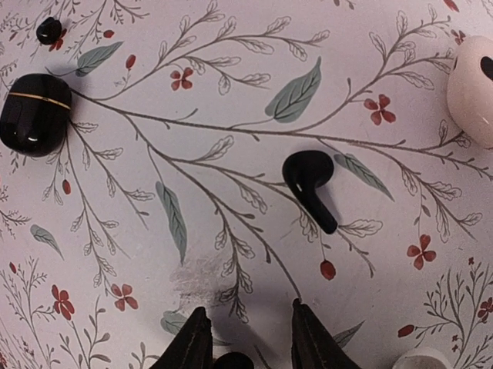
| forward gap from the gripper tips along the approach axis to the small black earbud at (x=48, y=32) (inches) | 3.4 |
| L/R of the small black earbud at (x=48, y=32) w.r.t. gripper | left |
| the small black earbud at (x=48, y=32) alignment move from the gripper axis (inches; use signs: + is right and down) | [-5.1, -5.0] |
